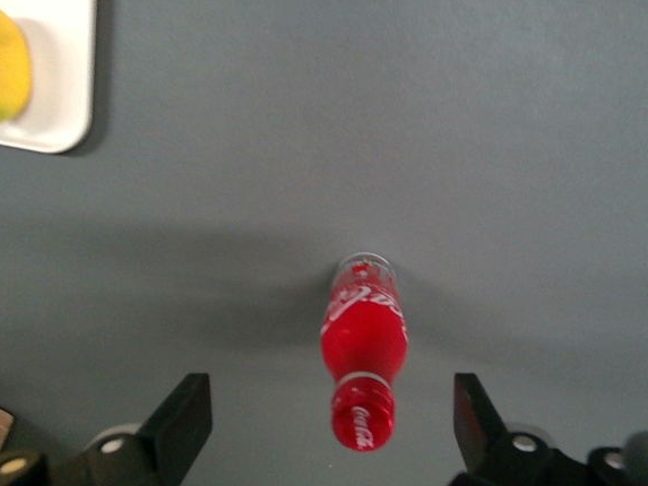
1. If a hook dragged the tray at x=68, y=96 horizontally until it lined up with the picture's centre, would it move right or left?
Right.
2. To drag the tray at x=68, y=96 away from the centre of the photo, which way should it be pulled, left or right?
Left.
